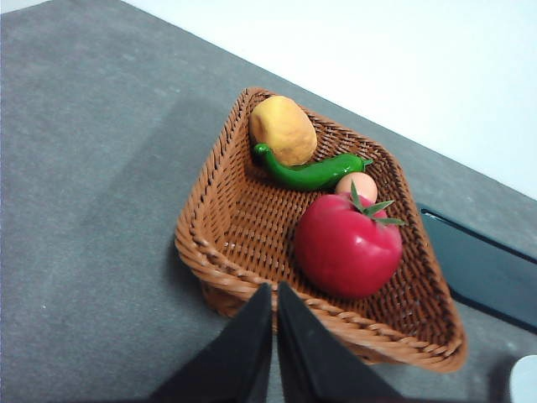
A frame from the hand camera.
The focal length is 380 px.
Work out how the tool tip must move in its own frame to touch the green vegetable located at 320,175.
4.6 cm to the right; 4.2 cm down; 27.4 cm forward.
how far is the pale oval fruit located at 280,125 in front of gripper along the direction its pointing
24.7 cm.
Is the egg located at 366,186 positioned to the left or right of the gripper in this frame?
Right.
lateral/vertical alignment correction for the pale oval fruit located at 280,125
0.4 cm to the right; 1.4 cm up.
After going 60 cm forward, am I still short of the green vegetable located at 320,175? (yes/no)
No.
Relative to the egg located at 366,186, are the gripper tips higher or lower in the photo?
Lower.
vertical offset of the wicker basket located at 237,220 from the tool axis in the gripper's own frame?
5.6 cm down.
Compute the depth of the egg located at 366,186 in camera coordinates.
38.9 cm.
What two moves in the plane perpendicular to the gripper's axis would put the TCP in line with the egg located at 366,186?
9.2 cm to the right; 5.1 cm down.
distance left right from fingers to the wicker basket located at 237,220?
3.2 cm to the left.
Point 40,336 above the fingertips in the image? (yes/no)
No.
